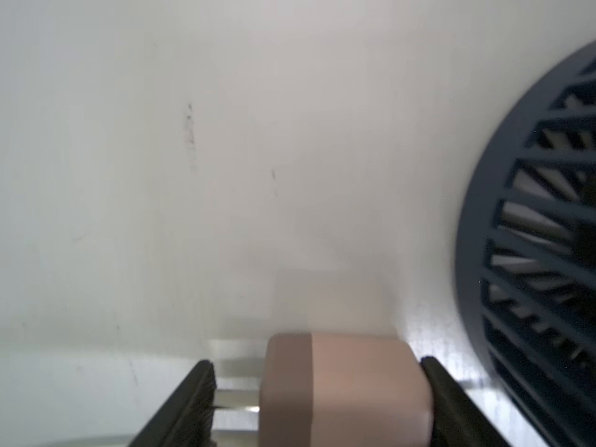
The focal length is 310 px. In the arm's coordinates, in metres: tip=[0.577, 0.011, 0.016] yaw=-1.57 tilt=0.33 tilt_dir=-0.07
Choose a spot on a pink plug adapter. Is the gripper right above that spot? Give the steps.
Pink plug adapter: at (358, 409)
Where the gripper would land: (317, 375)
Offset right in the picture ≈ 0.009 m
Offset up in the picture ≈ 0.008 m, after correcting for the viewing angle (in raw pixels, the point is below the landing spot)
Picture right, in the arm's axes = (cos(yaw), sin(yaw)) = (cos(-1.57), sin(-1.57)) = (0.001, -1.000)
Picture up, in the arm's axes = (-sin(yaw), cos(yaw)) = (1.000, 0.001)
Move = offset right × picture right + offset up × picture up = 0.009 × (0.001, -1.000) + 0.008 × (1.000, 0.001) = (0.008, -0.009) m
Goal = tip + move = (0.577, 0.011) + (0.008, -0.009) = (0.585, 0.002) m
Length of the move = √(0.008² + (-0.009)²) = 0.012 m
Lined up (within 0.02 m)? 0.012 < 0.02, so yes
